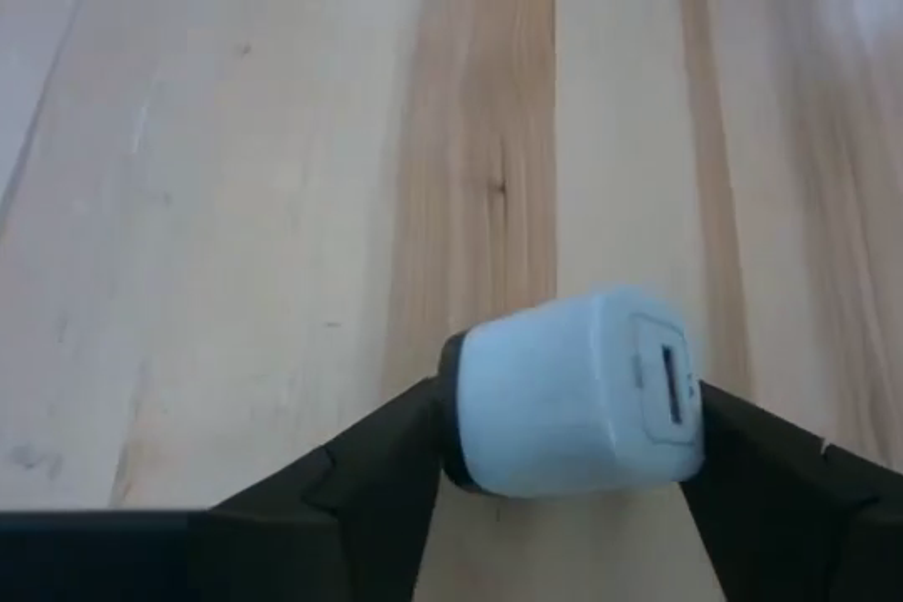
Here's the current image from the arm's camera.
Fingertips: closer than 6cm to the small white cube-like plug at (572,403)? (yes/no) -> yes
